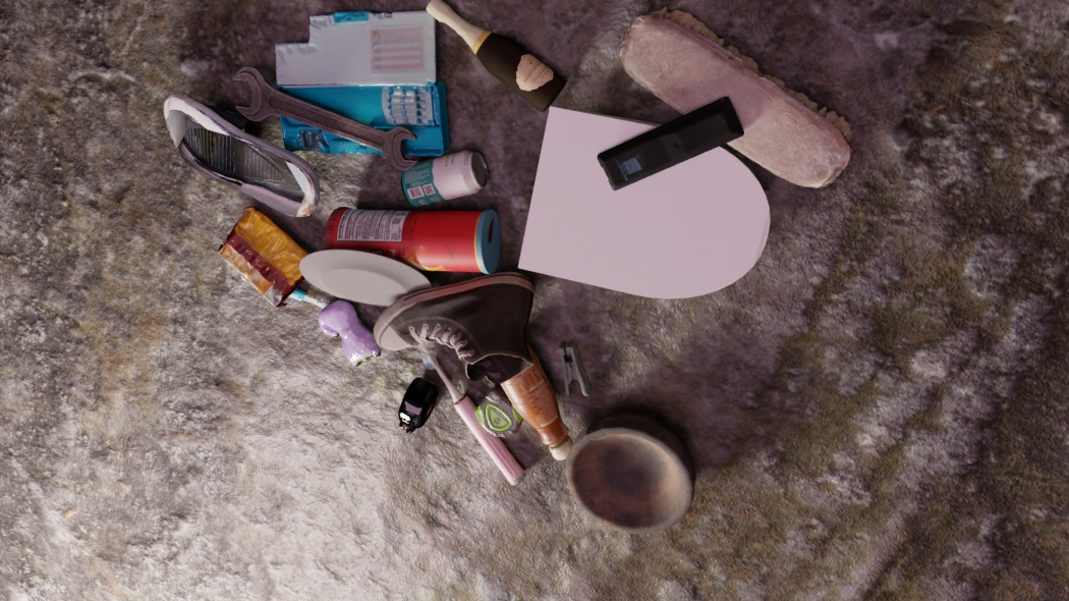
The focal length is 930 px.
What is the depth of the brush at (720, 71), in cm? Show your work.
Edge pixels: (630, 25), (844, 170)
Real span parallel to the image plane: about 27.6 cm
Span in the image = sqrt((844 - 630)^2 + (170 - 25)^2) = 258 px
Distance = focal length * real span / span in the image = 930 * 27.6 / 258 = 99.5 cm
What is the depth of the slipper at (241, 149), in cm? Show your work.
Edge pixels: (163, 114), (319, 199)
Real span parallel to the image plane: about 23.9 cm
Span in the image = sqrt((319 - 163)^2 + (199 - 114)^2) = 178 px
Distance = focal length * real span / span in the image = 930 * 23.9 / 178 = 124.9 cm
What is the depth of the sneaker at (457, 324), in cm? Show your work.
Edge pixels: (373, 328), (527, 327)
Real span parallel to the image plane: about 19.8 cm
Span in the image = sqrt((527 - 373)^2 + (328 - 327)^2) = 154 px
Distance = focal length * real span / span in the image = 930 * 19.8 / 154 = 119.6 cm
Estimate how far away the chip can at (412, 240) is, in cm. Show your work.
Edge pixels: (324, 239), (501, 241)
Real span parallel to the image plane: about 22.8 cm
Span in the image = sqrt((501 - 324)^2 + (241 - 239)^2) = 177 px
Distance = focal length * real span / span in the image = 930 * 22.8 / 177 = 119.8 cm
